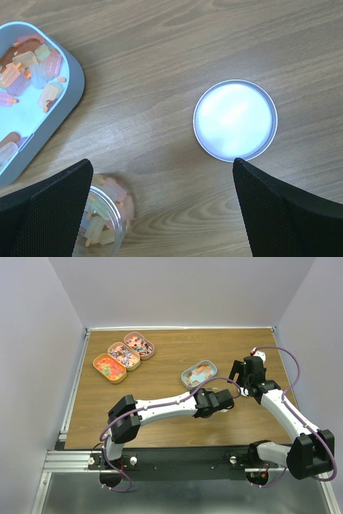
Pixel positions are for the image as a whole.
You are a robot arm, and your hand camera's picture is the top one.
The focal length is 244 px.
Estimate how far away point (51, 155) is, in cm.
28.6
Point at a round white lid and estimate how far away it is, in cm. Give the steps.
Position in the image: (235, 120)
Opposite edges: (193, 120), (277, 120)
Apparent size = 277 - 193 = 84 px
Physical size: about 8.7 cm
Distance = focal length * physical size / apparent size = 244 * 8.7 / 84 = 25.3 cm
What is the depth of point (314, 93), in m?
0.253
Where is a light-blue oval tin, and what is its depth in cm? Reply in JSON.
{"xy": [70, 88], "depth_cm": 24.5}
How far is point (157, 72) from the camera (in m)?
0.271
